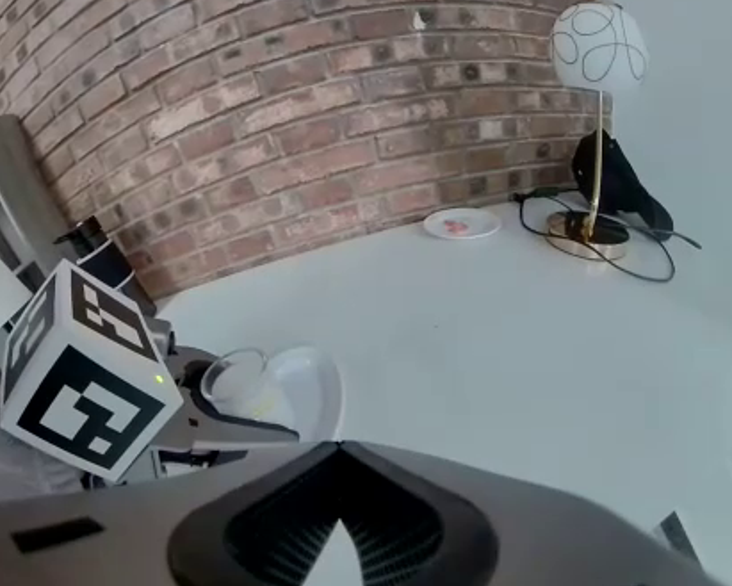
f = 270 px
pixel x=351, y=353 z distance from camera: 12.3 inches.
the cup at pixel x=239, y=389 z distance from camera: 6.9 inches.
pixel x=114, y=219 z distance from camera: 17.4 inches.
